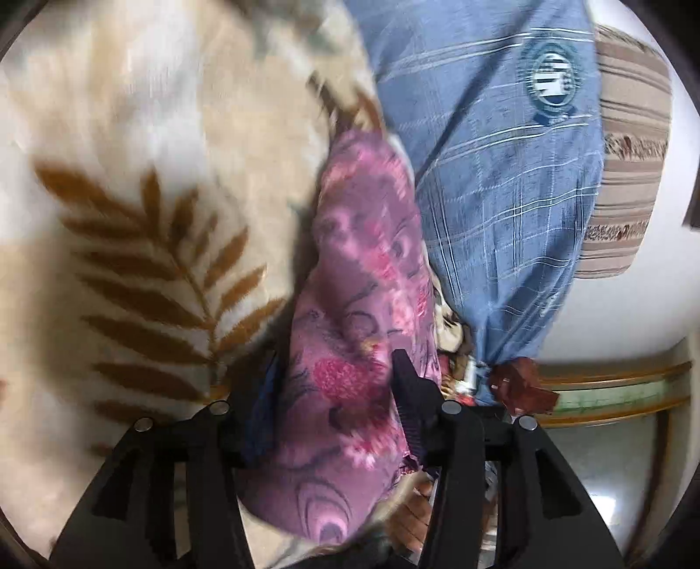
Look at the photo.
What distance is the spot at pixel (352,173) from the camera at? 0.159m
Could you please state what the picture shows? The picture shows a black gripper at a bundle of floral fabric, with other patterned fabrics around it.
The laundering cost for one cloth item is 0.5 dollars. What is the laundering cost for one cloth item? 0.5 dollars
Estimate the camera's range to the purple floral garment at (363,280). 0.120m
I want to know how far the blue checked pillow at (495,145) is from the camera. 0.306m
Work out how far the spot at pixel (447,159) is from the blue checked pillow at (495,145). 0.083m
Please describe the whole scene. A black gripper is positioned around a purple and pink floral fabric item, which lies on a cream cloth with a brown leaf pattern. A blue checked fabric item bearing a round emblem and a beige striped fabric item are farther back. Part of a person's hand is visible near the bottom, and a pale wall is in the background.
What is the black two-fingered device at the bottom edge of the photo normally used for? It is normally used for grasping and holding objects.
